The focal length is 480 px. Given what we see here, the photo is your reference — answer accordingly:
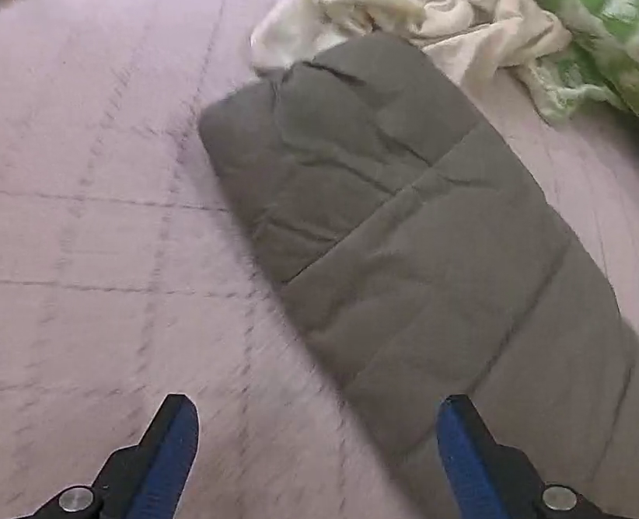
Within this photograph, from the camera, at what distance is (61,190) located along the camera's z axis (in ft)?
0.508

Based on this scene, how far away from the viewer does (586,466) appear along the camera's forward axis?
174 mm

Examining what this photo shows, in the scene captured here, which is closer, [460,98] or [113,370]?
[113,370]

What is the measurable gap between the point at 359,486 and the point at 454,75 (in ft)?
0.708

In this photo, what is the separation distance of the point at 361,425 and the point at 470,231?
0.088m

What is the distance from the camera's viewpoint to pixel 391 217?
0.173m

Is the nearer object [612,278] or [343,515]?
[343,515]

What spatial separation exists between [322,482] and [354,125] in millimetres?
130

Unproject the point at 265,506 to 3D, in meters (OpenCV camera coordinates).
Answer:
(-0.017, 0.075, 0.132)

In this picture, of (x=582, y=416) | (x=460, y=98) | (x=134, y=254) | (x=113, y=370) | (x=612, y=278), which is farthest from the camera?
(x=612, y=278)

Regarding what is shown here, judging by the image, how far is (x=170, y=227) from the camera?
16.4 centimetres

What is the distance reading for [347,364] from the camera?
6.20 inches

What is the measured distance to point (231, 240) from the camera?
171 millimetres

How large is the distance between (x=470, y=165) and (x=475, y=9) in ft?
0.470

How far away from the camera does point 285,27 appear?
22.6cm

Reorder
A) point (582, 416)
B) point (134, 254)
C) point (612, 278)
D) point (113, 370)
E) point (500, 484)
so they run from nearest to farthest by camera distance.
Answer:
point (500, 484), point (113, 370), point (134, 254), point (582, 416), point (612, 278)

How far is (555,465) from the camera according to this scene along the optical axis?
0.555 ft

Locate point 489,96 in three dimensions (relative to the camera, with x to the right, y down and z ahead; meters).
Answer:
(0.106, -0.103, 0.275)

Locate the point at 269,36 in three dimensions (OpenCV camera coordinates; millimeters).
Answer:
(-25, -112, 221)

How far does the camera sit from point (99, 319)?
0.140m

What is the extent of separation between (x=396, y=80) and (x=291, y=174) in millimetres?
74

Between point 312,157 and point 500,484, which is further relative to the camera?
point 312,157

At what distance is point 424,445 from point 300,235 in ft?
0.275
